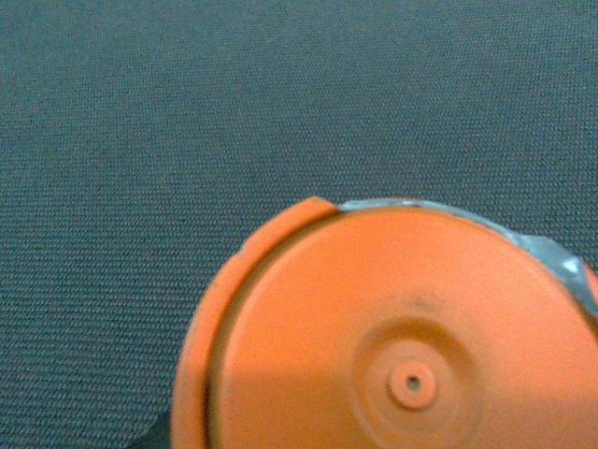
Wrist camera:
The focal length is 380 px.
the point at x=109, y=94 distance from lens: 17.4 cm
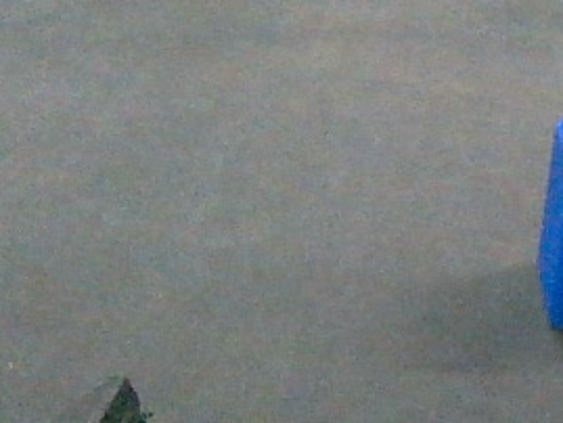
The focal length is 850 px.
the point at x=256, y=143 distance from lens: 47.3 cm
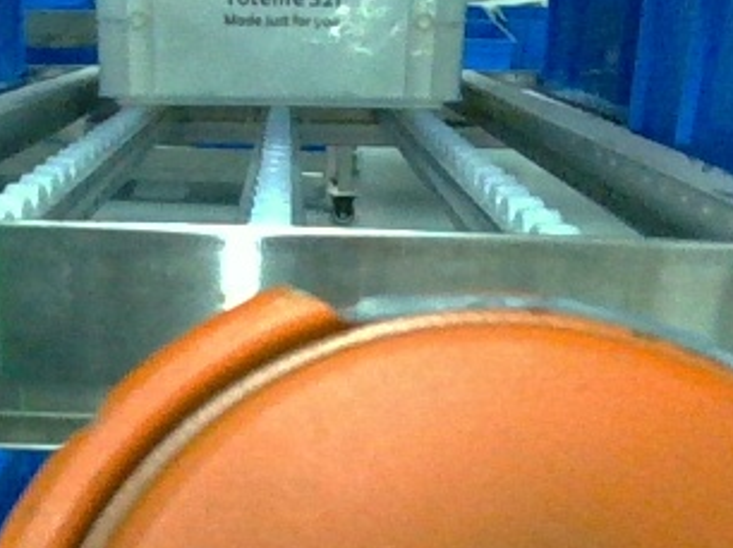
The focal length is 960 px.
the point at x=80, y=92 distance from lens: 100.8 cm
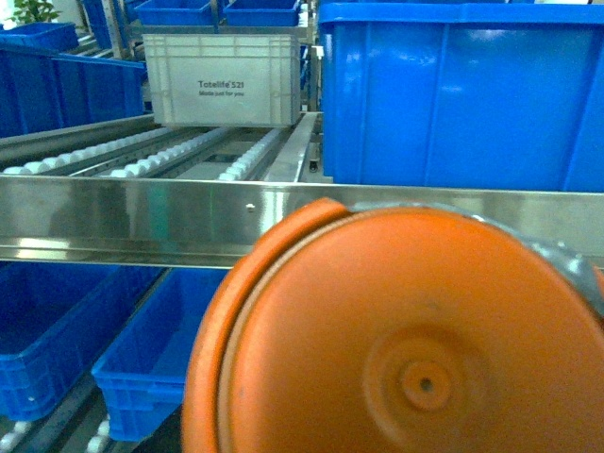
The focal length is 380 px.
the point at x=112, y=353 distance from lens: 70.2 cm
